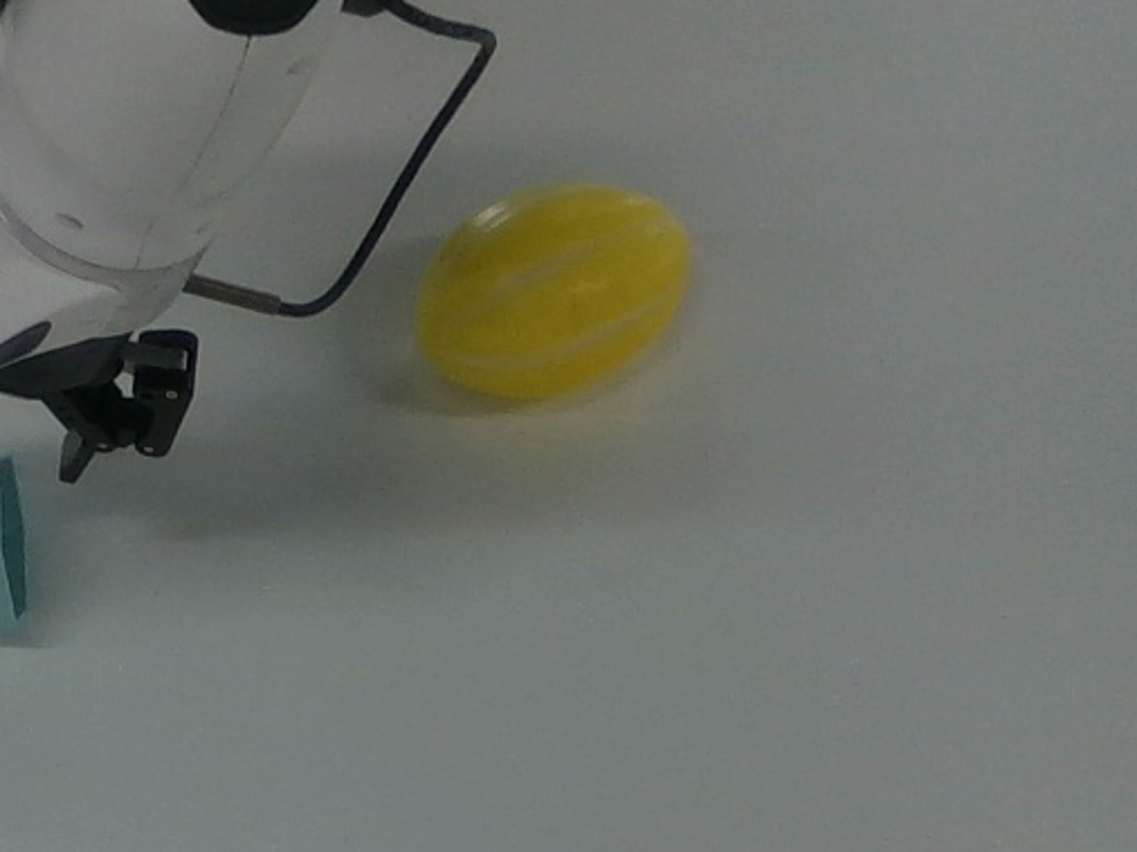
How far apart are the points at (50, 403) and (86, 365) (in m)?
0.062
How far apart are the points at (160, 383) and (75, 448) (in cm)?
7.7
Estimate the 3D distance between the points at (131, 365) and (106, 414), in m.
0.048
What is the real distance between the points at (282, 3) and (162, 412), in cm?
26.2
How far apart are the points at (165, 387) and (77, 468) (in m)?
0.084
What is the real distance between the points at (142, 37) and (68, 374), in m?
0.195
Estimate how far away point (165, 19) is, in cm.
54.6
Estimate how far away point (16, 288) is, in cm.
64.7
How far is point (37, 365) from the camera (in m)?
0.721
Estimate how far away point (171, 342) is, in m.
0.783
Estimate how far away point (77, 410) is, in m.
0.790
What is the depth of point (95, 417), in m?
0.804
